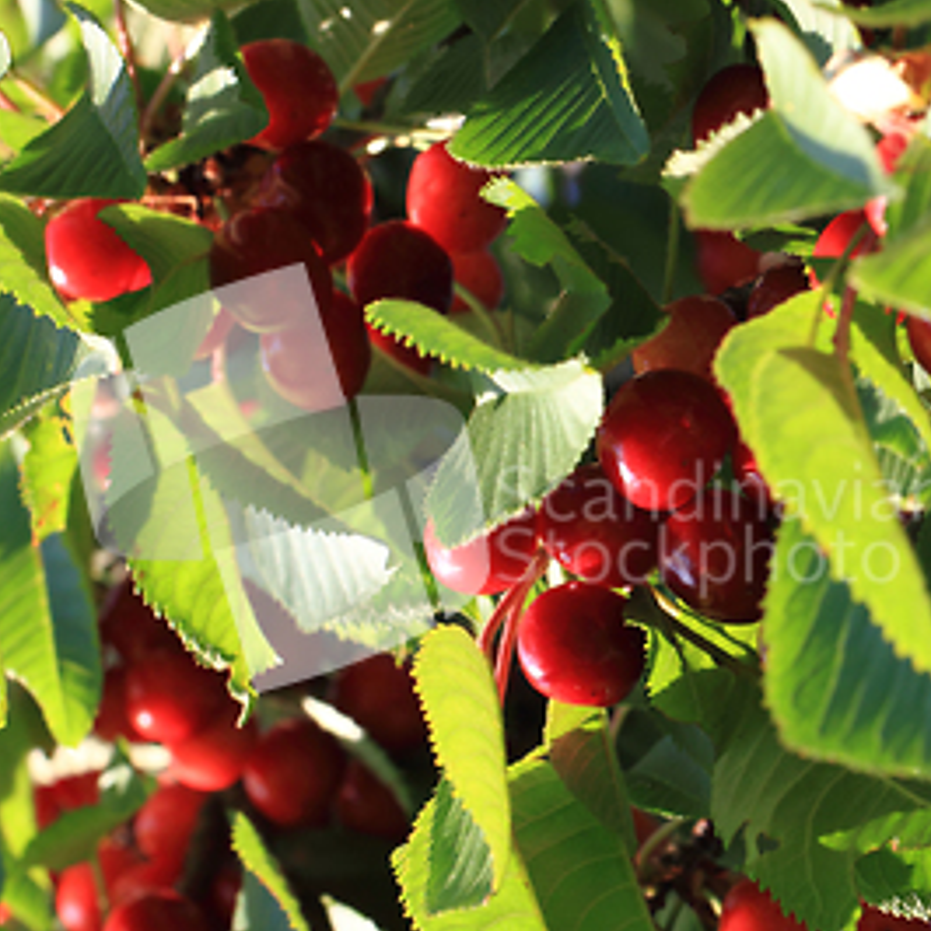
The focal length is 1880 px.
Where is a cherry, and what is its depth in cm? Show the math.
Location: (719, 554)
Edges: (712, 488), (729, 624)
Apparent size = √((729 − 712)² + (624 − 488)²) = 137 px
Physical size ≈ 2.0 cm
Depth = focal length × physical size ÷ apparent size = 1880 × 2.0 ÷ 137 = 27.4 cm
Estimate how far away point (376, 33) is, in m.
0.342
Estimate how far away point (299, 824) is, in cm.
42.1
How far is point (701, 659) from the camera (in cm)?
29.2
